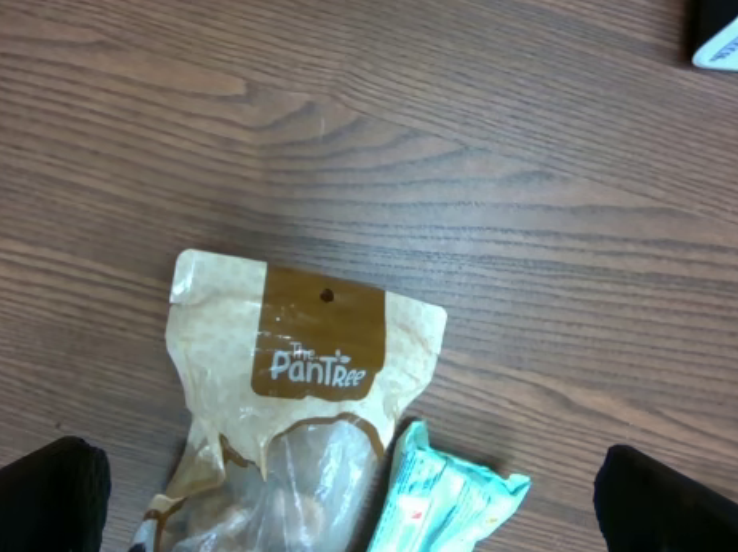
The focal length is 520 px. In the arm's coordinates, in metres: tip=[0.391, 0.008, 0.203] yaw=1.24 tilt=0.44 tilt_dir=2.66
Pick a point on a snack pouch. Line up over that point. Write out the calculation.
Snack pouch: at (304, 348)
Where the gripper would land: (320, 348)
Offset right in the image ≈ -0.008 m
Offset up in the image ≈ 0.001 m
Image right, in the arm's axes = (cos(yaw), sin(yaw)) = (cos(1.24), sin(1.24)) = (0.325, 0.946)
Image up, in the arm's axes = (-sin(yaw), cos(yaw)) = (-0.946, 0.325)
Move = offset right · image right + offset up · image up = -0.008 · (0.325, 0.946) + 0.001 · (-0.946, 0.325) = (-0.004, -0.007) m
Goal = tip + move = (0.391, 0.008) + (-0.004, -0.007) = (0.387, 0.001) m
Length of the move = √((-0.004)² + (-0.007)²) = 0.008 m
Lined up before the move (within 0.02 m)? 0.008 < 0.02, so yes
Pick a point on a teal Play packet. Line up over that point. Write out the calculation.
Teal Play packet: at (452, 500)
Where the gripper would land: (320, 348)
Offset right in the image ≈ 0.072 m
Offset up in the image ≈ -0.084 m
Image right, in the arm's axes = (cos(yaw), sin(yaw)) = (cos(1.24), sin(1.24)) = (0.325, 0.946)
Image up, in the arm's axes = (-sin(yaw), cos(yaw)) = (-0.946, 0.325)
Move = offset right · image right + offset up · image up = 0.072 · (0.325, 0.946) + (-0.084) · (-0.946, 0.325) = (0.103, 0.041) m
Goal = tip + move = (0.391, 0.008) + (0.103, 0.041) = (0.494, 0.049) m
Length of the move = √(0.103² + 0.041²) = 0.111 m
Lined up before the move (within 0.02 m)? 0.111 ≥ 0.02, so no
